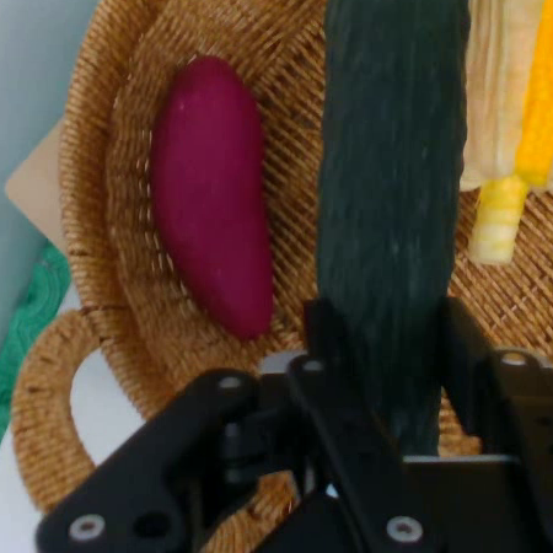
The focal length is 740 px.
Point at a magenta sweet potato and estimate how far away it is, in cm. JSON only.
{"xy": [213, 198], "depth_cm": 29.4}
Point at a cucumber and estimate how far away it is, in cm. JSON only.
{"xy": [387, 208], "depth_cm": 17.5}
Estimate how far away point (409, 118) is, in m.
0.173
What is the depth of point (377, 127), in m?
0.174
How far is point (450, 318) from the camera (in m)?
0.175
